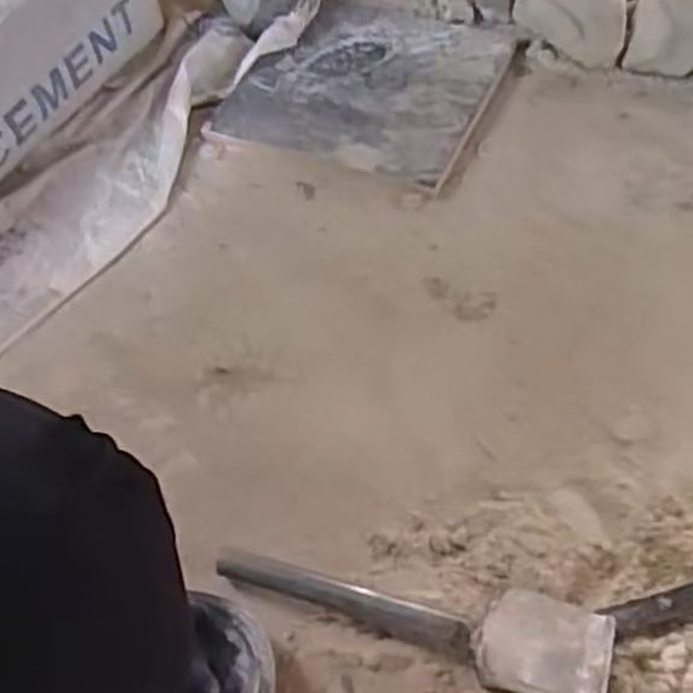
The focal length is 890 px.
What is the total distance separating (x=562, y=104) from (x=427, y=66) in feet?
0.477

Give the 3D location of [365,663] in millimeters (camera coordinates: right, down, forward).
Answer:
(12, 202, 572)

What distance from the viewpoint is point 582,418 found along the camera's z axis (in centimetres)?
69.0

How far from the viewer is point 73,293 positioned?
0.780 meters

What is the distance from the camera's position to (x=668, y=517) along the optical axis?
24.78 inches

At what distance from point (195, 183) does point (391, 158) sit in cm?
18.9

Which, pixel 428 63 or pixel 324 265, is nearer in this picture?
pixel 324 265

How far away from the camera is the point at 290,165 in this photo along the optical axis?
33.28 inches

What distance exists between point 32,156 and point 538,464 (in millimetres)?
575

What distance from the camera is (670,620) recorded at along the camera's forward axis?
0.578 metres

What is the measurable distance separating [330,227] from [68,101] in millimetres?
291

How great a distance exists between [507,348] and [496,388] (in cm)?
4.2

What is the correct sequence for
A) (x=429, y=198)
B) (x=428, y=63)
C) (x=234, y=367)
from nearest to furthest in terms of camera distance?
(x=234, y=367) → (x=429, y=198) → (x=428, y=63)

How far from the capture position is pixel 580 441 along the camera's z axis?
67.9 cm

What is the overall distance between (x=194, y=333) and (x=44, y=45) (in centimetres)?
31.9

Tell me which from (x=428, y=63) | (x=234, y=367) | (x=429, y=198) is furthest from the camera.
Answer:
(x=428, y=63)

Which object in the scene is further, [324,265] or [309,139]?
[309,139]

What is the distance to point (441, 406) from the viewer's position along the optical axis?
70.1cm

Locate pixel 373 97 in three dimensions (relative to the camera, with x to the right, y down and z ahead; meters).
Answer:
(0.027, -0.252, 0.888)

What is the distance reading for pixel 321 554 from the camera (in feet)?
2.075

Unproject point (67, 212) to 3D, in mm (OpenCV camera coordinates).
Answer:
(-265, -128, 836)

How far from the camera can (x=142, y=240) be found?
2.601ft
